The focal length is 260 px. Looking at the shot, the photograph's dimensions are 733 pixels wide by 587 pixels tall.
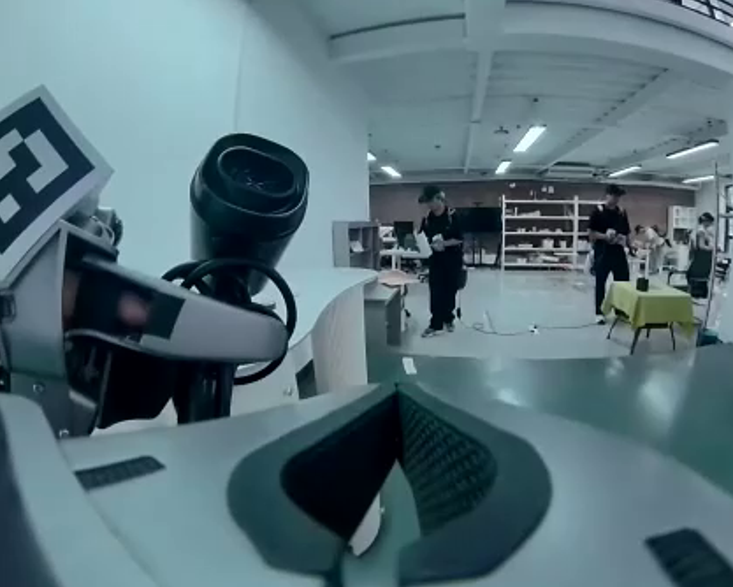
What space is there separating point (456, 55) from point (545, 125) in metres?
1.665

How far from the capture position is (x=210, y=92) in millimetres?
846

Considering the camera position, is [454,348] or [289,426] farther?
[454,348]

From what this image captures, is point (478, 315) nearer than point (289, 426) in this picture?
No

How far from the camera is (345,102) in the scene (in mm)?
2073

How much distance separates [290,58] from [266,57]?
0.879 feet

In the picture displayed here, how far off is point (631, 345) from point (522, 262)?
10.471ft

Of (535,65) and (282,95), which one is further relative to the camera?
(535,65)

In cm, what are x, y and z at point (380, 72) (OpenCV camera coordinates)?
(9.7, -227.8, 217.6)

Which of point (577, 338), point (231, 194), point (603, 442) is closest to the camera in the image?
point (603, 442)

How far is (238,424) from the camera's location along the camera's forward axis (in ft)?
0.265

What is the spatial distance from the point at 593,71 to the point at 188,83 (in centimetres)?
347.8

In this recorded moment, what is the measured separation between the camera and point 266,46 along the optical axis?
3.433 ft

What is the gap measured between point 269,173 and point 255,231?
3.9 centimetres

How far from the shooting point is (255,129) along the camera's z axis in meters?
1.150

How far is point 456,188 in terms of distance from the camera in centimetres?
472.3

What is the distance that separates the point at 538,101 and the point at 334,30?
2.655 m

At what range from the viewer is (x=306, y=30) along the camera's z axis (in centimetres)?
131.4

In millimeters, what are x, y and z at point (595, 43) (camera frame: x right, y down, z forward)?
(1625, -1749, 956)

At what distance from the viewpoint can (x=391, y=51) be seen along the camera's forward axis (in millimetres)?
1557

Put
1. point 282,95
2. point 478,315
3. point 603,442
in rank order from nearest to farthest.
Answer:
1. point 603,442
2. point 282,95
3. point 478,315

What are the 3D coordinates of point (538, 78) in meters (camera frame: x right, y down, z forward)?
(1.842, -2.285, 1.914)

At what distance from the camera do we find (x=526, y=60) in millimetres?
1680
